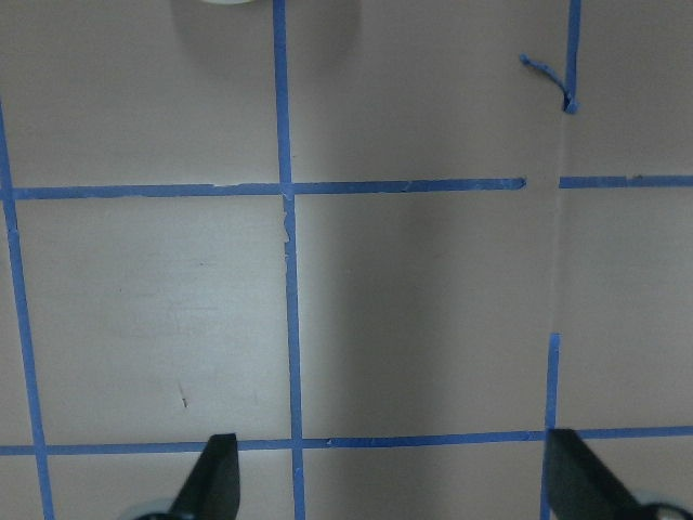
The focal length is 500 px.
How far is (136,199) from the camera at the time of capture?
0.434 meters

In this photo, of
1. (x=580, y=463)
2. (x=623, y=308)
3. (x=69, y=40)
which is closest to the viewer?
(x=580, y=463)

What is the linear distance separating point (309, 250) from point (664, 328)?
13.27 inches

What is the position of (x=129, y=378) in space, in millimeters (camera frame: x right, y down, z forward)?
(-202, 107, 462)

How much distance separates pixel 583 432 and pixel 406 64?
37.9cm

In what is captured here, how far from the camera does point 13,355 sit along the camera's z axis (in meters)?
0.455

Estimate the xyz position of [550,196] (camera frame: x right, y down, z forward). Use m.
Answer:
(0.176, -0.057, 0.441)

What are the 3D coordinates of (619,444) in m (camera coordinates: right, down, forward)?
(0.262, 0.177, 0.485)

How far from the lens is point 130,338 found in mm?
455

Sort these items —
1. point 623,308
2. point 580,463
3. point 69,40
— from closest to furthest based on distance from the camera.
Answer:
point 580,463
point 69,40
point 623,308

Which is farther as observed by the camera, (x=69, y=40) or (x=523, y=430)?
(x=523, y=430)

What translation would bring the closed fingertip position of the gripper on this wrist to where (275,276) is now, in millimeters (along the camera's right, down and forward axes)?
(-78, -44, 288)

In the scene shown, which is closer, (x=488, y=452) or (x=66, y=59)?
(x=66, y=59)

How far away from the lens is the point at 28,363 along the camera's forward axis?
1.498 ft

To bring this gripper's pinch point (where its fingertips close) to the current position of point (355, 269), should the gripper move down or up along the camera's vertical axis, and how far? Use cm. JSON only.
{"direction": "up", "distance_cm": 5.1}

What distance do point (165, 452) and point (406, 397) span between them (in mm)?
235

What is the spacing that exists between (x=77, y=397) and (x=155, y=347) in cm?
8.9

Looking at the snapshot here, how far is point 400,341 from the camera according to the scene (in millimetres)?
461

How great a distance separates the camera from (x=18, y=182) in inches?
16.87

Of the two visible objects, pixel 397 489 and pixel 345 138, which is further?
pixel 397 489

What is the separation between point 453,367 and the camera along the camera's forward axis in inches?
18.39

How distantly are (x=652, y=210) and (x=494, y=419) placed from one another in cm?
23.8

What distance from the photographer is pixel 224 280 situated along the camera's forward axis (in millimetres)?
448

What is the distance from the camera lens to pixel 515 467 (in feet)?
1.597

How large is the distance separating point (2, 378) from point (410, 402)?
0.377 metres

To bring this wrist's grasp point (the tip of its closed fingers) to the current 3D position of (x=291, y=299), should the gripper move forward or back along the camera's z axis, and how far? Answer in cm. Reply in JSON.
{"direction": "forward", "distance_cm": 29.2}

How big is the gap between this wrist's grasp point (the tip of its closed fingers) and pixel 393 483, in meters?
0.364
